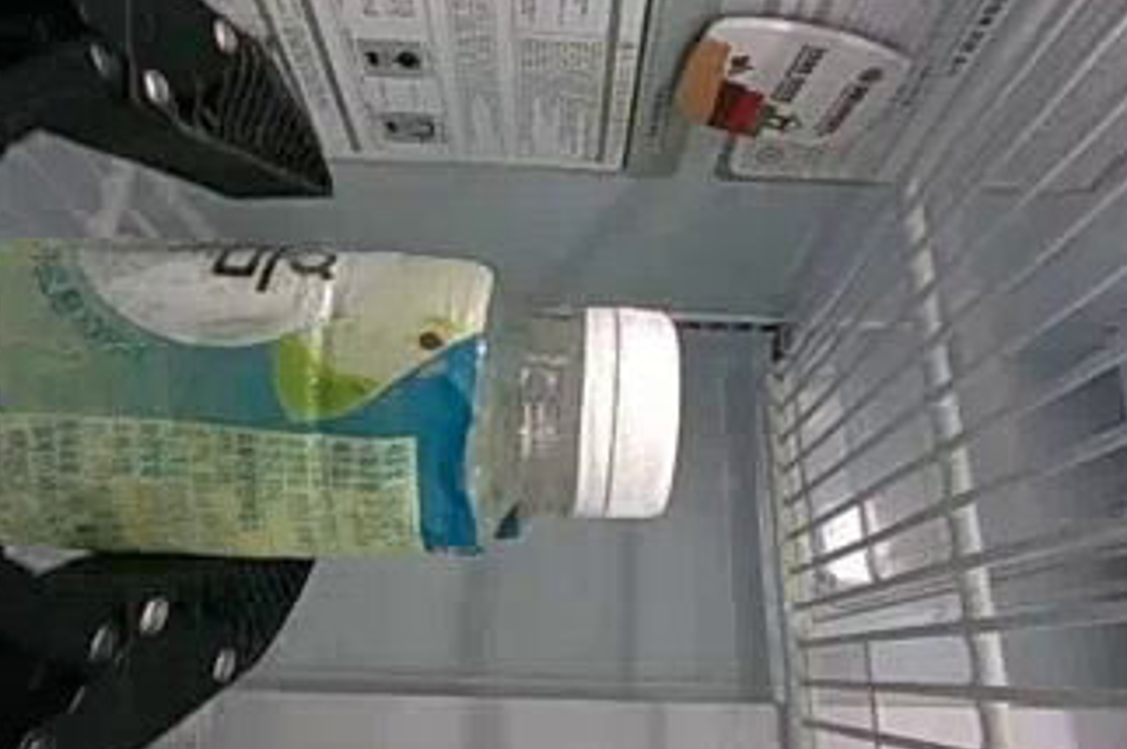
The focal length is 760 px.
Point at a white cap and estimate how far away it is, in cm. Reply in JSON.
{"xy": [631, 358], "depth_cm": 13.7}
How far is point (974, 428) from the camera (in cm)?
21.8
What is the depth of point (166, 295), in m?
0.126
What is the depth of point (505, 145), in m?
0.282
